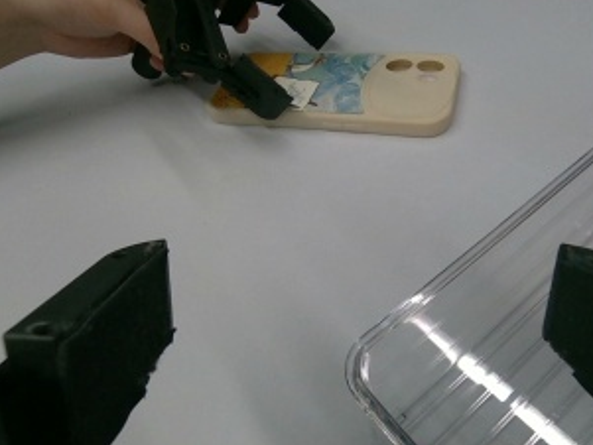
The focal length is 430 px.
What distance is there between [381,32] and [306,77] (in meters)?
0.089

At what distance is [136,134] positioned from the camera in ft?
1.046

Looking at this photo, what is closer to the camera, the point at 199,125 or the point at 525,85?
the point at 525,85

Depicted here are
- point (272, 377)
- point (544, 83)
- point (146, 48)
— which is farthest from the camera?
point (146, 48)

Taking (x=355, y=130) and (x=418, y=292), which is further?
(x=355, y=130)

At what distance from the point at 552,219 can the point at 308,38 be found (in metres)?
0.225

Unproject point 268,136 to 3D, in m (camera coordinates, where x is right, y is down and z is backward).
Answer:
(-0.018, -0.057, -0.286)

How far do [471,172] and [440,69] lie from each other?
0.093 metres

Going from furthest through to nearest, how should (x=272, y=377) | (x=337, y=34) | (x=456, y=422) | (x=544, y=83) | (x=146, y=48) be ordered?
(x=337, y=34)
(x=146, y=48)
(x=544, y=83)
(x=272, y=377)
(x=456, y=422)

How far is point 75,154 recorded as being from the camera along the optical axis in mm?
318

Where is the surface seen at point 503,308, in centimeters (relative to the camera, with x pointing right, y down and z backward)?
(8.9, 3.7, -17.9)

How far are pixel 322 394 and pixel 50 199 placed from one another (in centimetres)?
22.6

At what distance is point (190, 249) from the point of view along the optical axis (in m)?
0.237

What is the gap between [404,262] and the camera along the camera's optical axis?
20.3 centimetres

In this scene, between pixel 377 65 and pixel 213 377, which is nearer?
pixel 213 377

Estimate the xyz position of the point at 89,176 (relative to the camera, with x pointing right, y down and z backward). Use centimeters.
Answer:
(-14.1, -3.1, -29.8)

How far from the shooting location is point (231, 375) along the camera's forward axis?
0.610ft

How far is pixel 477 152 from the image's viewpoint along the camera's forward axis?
0.785 feet

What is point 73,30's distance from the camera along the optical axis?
1.004 ft

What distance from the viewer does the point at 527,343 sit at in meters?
0.167

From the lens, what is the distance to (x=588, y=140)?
229 millimetres

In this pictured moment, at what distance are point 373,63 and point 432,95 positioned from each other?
54 mm
